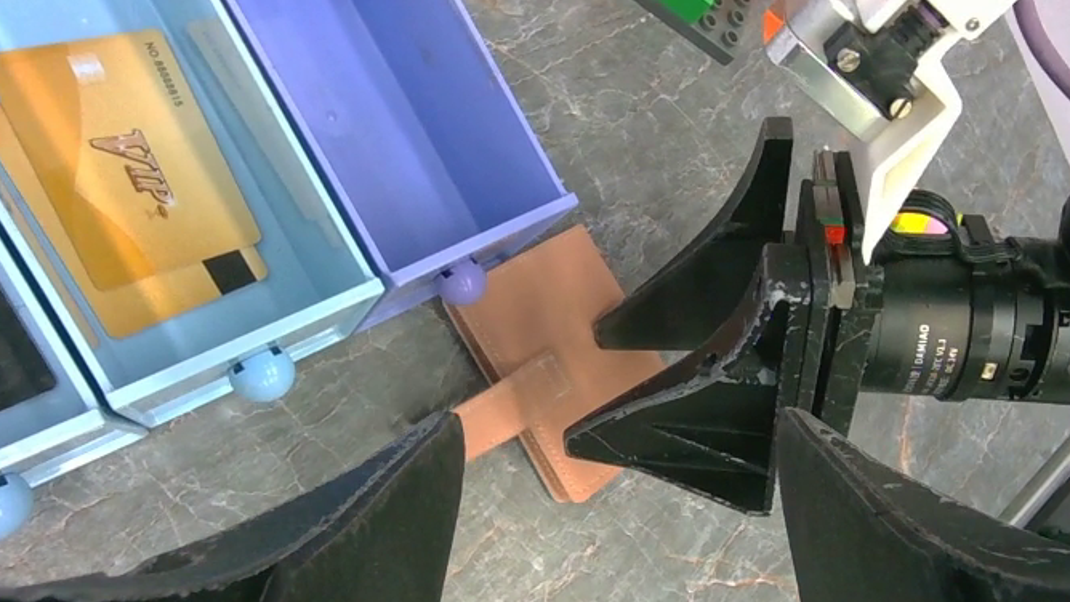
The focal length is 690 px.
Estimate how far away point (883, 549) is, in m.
0.088
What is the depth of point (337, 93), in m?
0.282
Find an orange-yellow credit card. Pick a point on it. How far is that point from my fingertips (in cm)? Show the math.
Where the fingertips would meet: pixel (618, 428), depth: about 14.9 cm
Orange-yellow credit card: pixel (95, 98), depth: about 23.6 cm
Ahead = object depth - fingertip depth = 23.6 - 14.9 = 8.7 cm
Right of the fingertips: about -18.1 cm
Down from the fingertips: about -10.2 cm
Total distance = sqrt(ahead^2 + right^2 + down^2) = sqrt(8.7^2 + (-18.1)^2 + (-10.2)^2) = 22.5 cm
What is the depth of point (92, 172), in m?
0.232
